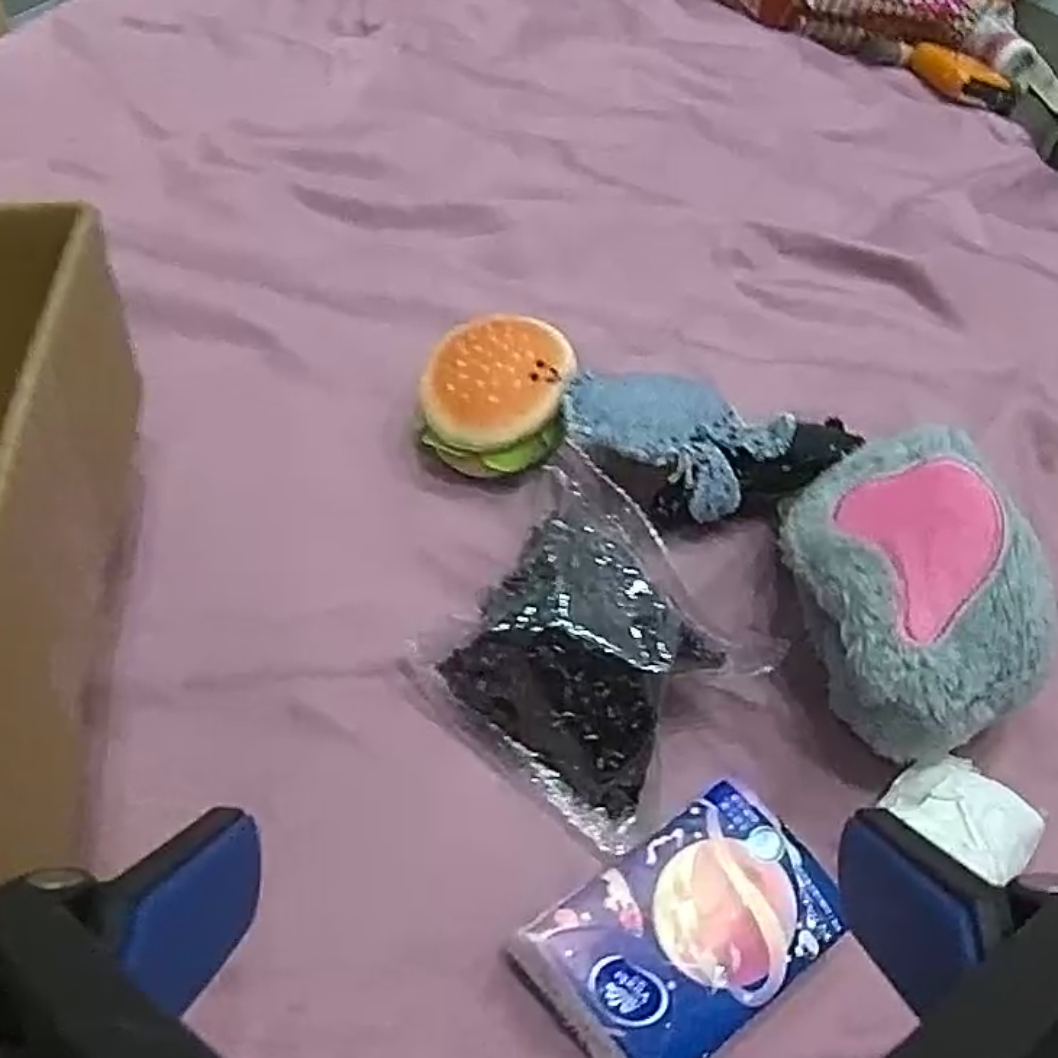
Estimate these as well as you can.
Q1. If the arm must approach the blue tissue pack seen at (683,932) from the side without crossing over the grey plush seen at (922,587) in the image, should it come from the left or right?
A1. Left

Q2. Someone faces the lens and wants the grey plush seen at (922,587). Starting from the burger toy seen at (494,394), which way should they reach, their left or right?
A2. Left

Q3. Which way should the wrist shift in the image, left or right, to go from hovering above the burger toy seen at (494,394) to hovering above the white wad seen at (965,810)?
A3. Right

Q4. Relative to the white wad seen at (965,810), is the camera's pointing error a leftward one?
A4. Yes

